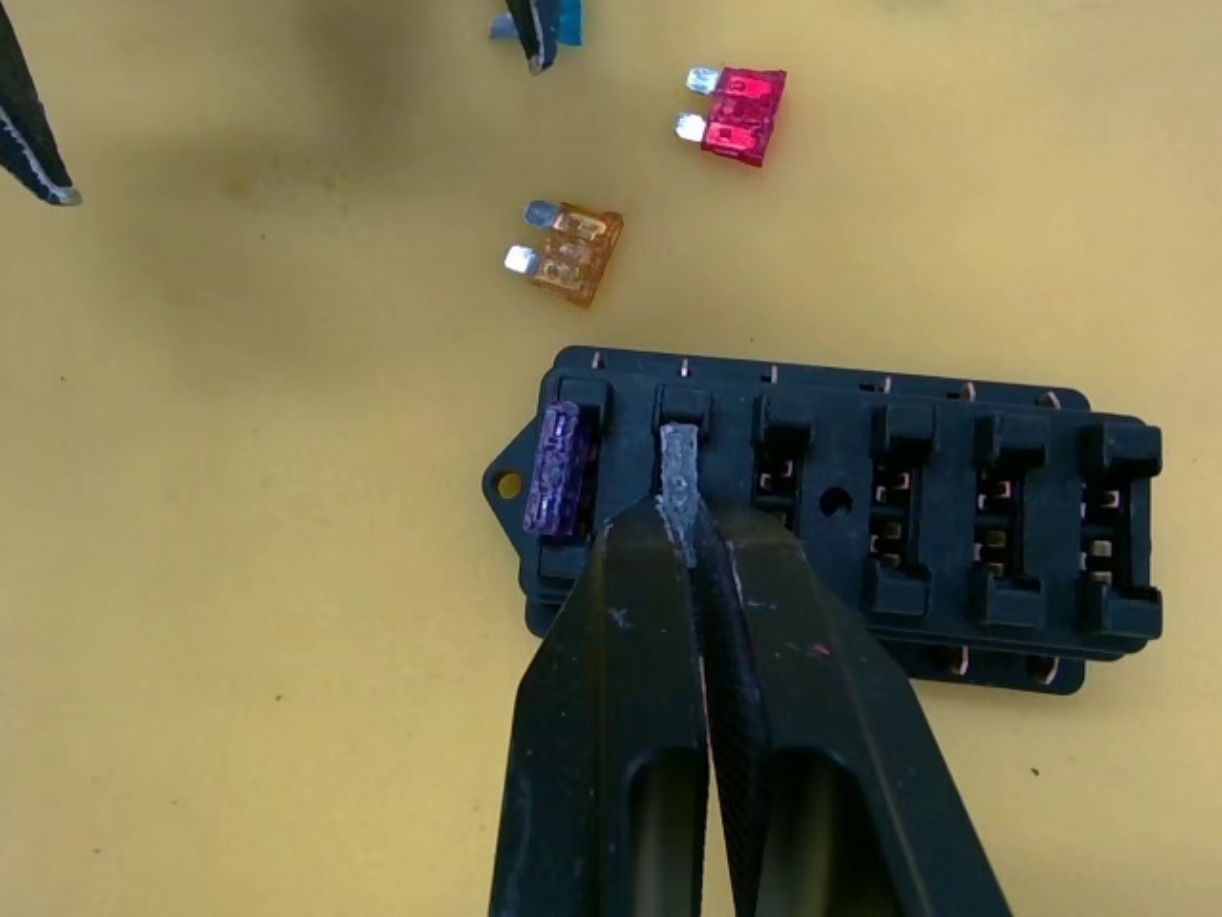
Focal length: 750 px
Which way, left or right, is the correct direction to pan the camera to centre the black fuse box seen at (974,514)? right
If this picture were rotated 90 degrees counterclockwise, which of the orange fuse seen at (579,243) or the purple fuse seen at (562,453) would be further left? the orange fuse
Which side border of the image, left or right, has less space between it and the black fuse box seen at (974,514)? right
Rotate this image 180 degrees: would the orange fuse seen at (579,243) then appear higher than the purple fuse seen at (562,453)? no
